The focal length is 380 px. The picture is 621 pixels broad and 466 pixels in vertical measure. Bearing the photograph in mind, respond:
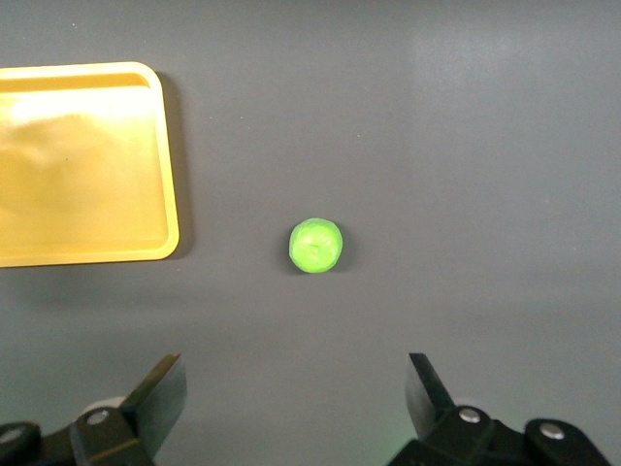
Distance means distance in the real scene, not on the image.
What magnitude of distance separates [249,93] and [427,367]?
47.0cm

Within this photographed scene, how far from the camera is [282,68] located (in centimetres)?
51.1

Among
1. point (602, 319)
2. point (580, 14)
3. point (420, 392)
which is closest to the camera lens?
point (420, 392)

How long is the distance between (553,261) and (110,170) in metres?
0.67

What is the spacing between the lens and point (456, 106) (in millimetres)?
519

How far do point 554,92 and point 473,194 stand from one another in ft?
0.57

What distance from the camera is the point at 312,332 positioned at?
0.58 m

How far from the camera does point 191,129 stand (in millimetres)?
526

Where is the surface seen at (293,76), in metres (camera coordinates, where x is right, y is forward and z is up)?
(-0.027, 0.512, 0.217)

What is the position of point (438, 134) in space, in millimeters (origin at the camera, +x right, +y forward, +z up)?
(176, 526, 141)

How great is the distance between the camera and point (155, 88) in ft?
1.60

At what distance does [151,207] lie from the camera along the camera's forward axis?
0.55 metres

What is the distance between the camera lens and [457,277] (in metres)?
0.57

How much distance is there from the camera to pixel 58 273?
1.858 feet

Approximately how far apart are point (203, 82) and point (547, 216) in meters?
0.53

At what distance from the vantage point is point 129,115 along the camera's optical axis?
521 mm

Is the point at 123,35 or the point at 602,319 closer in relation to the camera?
the point at 123,35

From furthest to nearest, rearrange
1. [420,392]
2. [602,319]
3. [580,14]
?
[602,319]
[580,14]
[420,392]

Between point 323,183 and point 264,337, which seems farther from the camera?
point 264,337

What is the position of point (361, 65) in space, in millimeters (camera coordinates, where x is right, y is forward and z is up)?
(66, 509, 230)

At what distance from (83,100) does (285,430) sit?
1.930 feet

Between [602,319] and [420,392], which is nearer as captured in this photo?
[420,392]

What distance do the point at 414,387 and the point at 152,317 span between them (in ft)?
1.75
